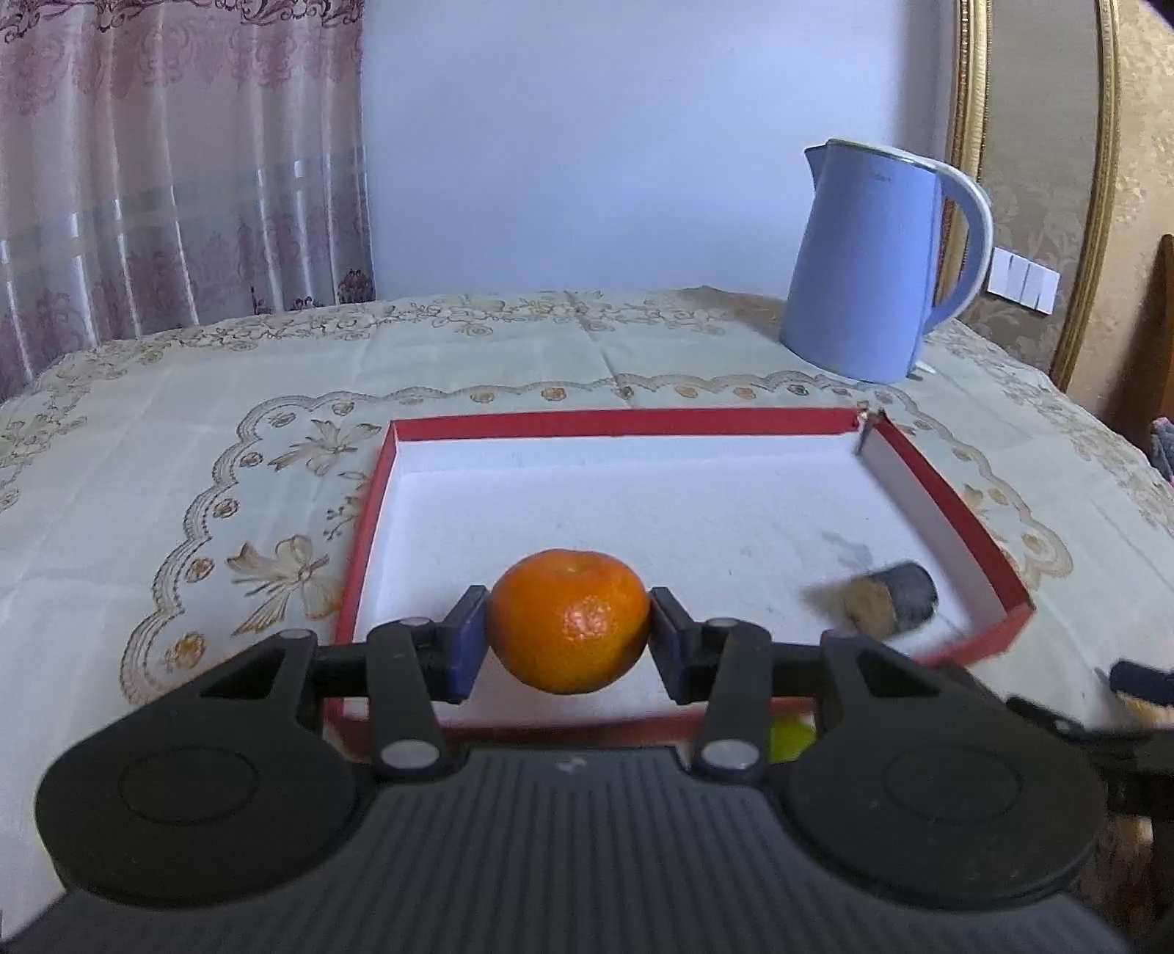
Operator: Looking from the camera, should the label 'the orange mandarin located at column 569, row 621 is on the right of the blue electric kettle' be rejected?
Robot: yes
Operator: Should a claim that the blue electric kettle takes up less space than the orange mandarin located at column 569, row 621 be corrected?
Robot: yes
Operator: In image terms, which way, left or right, should the gripper shift to go from the orange mandarin located at column 569, row 621 over to the blue electric kettle?
Robot: right
Operator: If the left arm grips the blue electric kettle across its width and the right arm grips the orange mandarin located at column 569, row 621 the same way, which arm's gripper is open narrower, left arm or right arm?
Robot: right arm
Operator: Suppose the orange mandarin located at column 569, row 621 and the blue electric kettle traded spots. Would the orange mandarin located at column 569, row 621 then be nearer the camera than the blue electric kettle?
Robot: no
Operator: If the blue electric kettle and the orange mandarin located at column 569, row 621 swapped places, would the blue electric kettle end up closer to the camera than it is now?
Robot: yes
